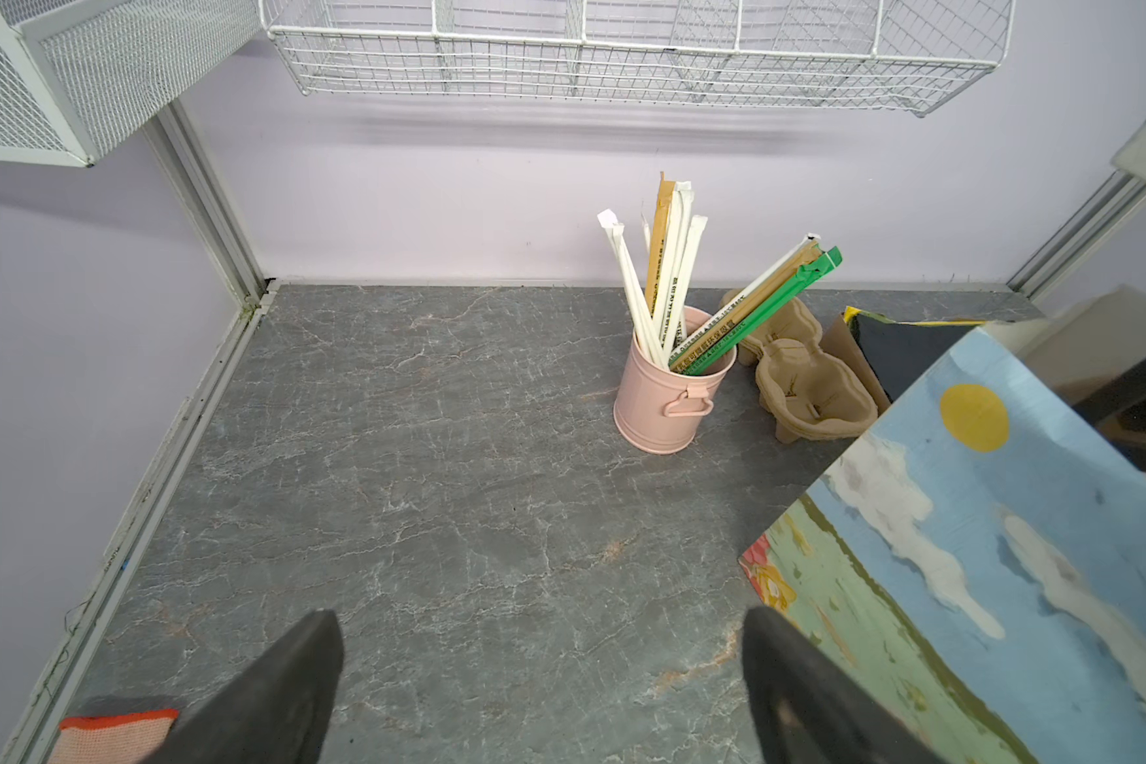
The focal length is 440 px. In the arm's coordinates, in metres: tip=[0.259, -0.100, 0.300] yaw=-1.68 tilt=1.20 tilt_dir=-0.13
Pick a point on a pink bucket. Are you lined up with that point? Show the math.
Pink bucket: pixel (662, 404)
Going straight down, the gripper lands at: (507, 763)
Offset right in the image ≈ 0.137 m
Offset up in the image ≈ 0.240 m
Image right, in the arm's axes = (cos(yaw), sin(yaw)) = (cos(-1.68), sin(-1.68)) = (-0.109, -0.994)
Image up, in the arm's axes = (-sin(yaw), cos(yaw)) = (0.994, -0.109)
Move = offset right × image right + offset up × image up = 0.137 × (-0.109, -0.994) + 0.240 × (0.994, -0.109) = (0.224, -0.162) m
Target = tip + move = (0.259, -0.100) + (0.224, -0.162) = (0.483, -0.262) m
Distance to move = √(0.224² + (-0.162)²) = 0.276 m
Lined up (within 0.02 m)? 0.276 ≥ 0.02, so no
